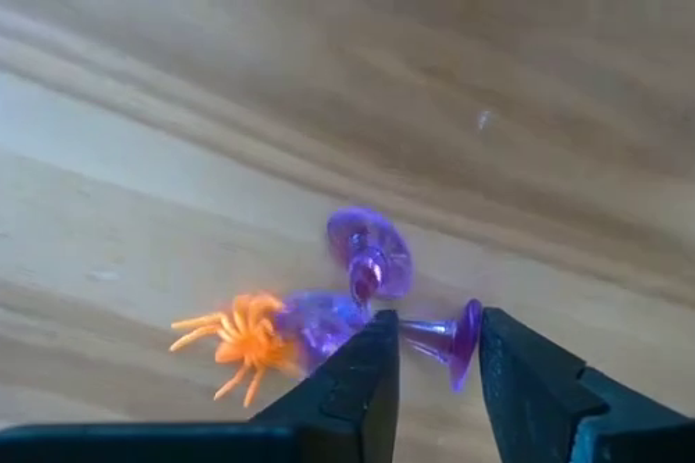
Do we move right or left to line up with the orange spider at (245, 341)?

Left

